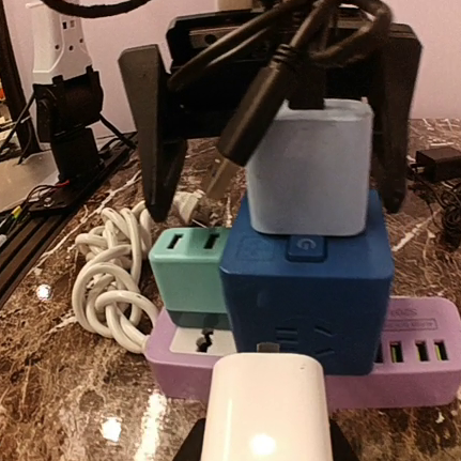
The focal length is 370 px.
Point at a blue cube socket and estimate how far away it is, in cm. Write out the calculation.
Location: (309, 296)
Opposite edges: (223, 290), (391, 282)
Size in the image = √((391 − 223)² + (290 − 282)²) = 168 px
True size ≈ 5.6 cm
Distance = focal length × true size / size in the image = 370 × 5.6 / 168 = 12.3 cm
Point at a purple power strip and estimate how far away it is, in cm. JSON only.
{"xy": [420, 371], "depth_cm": 14.4}
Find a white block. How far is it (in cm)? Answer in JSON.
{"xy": [309, 168], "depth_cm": 11.4}
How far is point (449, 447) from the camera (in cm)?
13.9
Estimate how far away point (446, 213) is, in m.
0.275
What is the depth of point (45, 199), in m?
0.396
